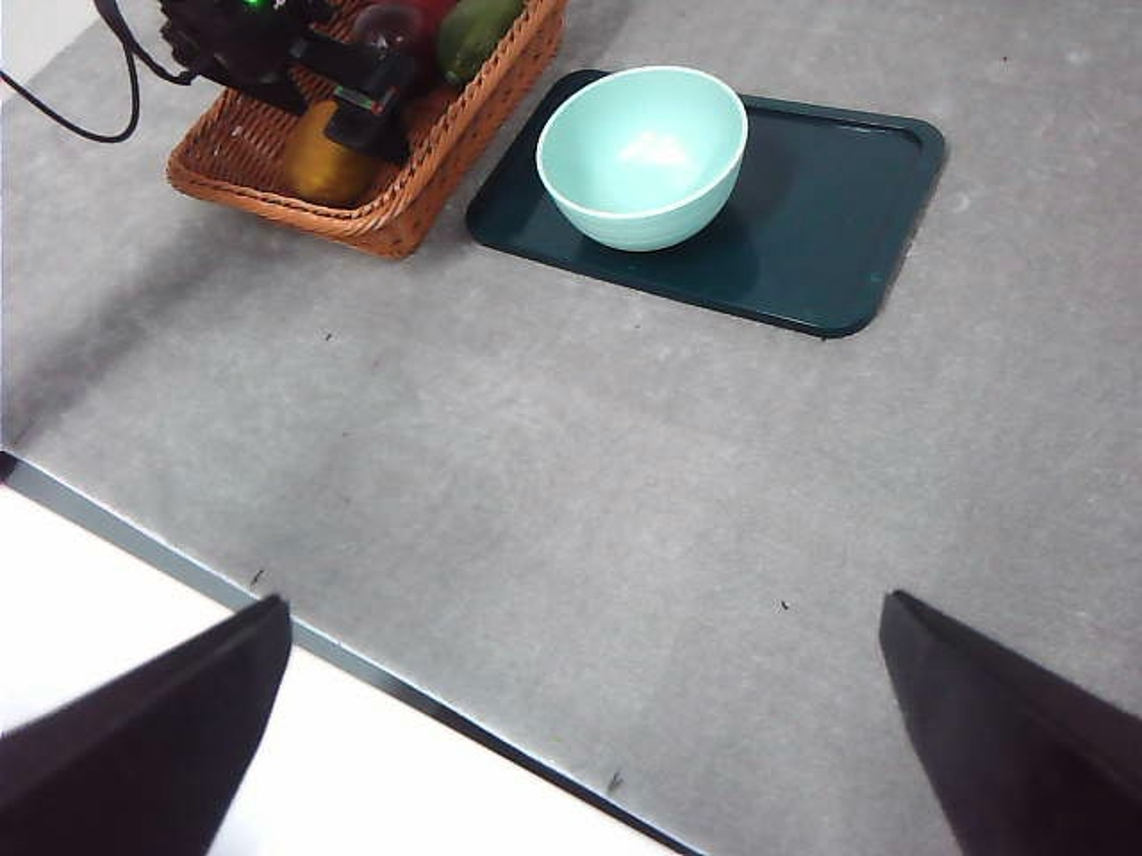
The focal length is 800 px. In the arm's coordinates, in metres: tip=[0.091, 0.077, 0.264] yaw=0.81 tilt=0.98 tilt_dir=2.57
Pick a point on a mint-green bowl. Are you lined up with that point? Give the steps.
Mint-green bowl: at (639, 152)
Spot straight below the gripper: (743, 831)
Gap right in the picture ≈ -0.023 m
Gap up in the picture ≈ 0.376 m
Picture right, in the arm's axes = (cos(yaw), sin(yaw)) = (cos(0.81), sin(0.81)) = (0.689, 0.724)
Picture up, in the arm's axes = (-sin(yaw), cos(yaw)) = (-0.724, 0.689)
Move = gap right · picture right + gap up · picture up = -0.023 · (0.689, 0.724) + 0.376 · (-0.724, 0.689) = (-0.288, 0.242) m
Target = tip + move = (0.091, 0.077) + (-0.288, 0.242) = (-0.197, 0.319) m
Distance to move = √((-0.288)² + 0.242²) = 0.376 m
Lined up (within 0.02 m)? 0.376 ≥ 0.02, so no
